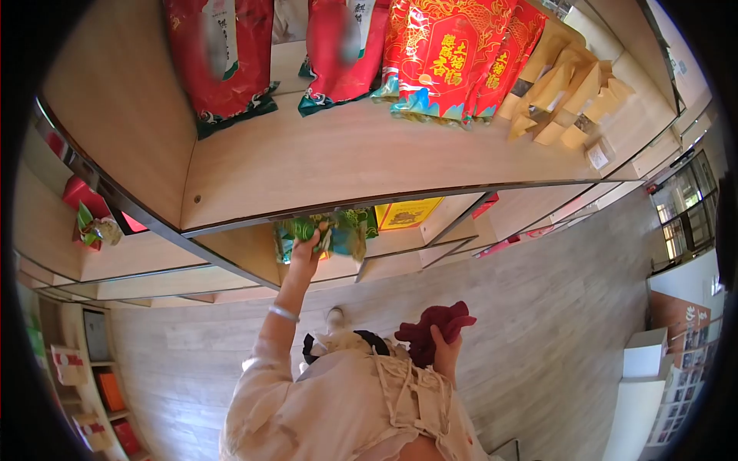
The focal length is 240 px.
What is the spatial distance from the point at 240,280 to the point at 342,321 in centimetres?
62.8

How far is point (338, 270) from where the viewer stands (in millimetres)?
1133

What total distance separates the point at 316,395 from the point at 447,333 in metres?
0.303

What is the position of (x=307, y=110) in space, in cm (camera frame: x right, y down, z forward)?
(-12.8, -22.8, 39.7)

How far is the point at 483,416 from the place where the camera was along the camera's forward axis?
118.8 centimetres

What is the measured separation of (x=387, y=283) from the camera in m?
1.488

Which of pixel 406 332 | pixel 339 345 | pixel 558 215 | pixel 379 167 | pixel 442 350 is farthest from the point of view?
pixel 558 215

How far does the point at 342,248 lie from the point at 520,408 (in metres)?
1.957

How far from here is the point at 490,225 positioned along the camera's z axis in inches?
48.86

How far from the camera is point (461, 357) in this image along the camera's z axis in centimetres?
128.0

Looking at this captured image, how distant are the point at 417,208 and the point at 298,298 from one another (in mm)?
389

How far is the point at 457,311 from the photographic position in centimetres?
45.4

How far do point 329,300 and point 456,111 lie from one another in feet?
3.966

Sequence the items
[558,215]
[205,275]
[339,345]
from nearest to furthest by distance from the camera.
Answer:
[339,345] → [205,275] → [558,215]

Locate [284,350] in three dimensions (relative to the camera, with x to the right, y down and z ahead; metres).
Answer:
(-0.174, 0.234, 0.393)

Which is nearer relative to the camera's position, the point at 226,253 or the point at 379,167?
the point at 379,167

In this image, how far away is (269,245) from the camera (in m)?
0.702

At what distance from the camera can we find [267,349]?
0.361 m

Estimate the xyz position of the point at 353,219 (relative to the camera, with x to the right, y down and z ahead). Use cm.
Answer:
(-6.3, -3.1, 72.6)

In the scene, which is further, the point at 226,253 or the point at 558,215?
the point at 558,215

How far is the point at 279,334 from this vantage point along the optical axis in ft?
1.307

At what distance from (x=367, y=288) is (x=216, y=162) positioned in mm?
1216

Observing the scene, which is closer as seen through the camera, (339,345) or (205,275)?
(339,345)
